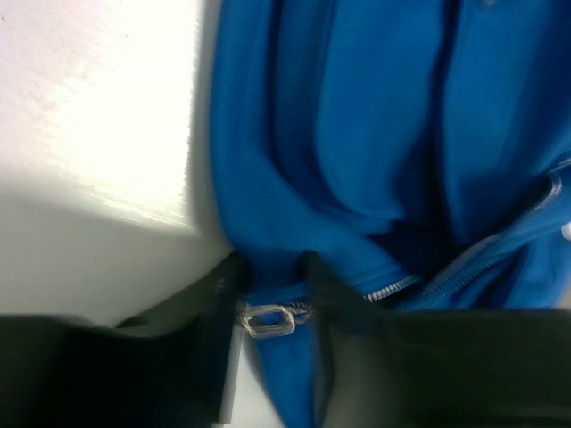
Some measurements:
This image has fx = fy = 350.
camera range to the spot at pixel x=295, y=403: 18.4 centimeters
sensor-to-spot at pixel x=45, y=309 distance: 10.9 centimeters
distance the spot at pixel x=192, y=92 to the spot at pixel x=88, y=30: 3.4 centimeters
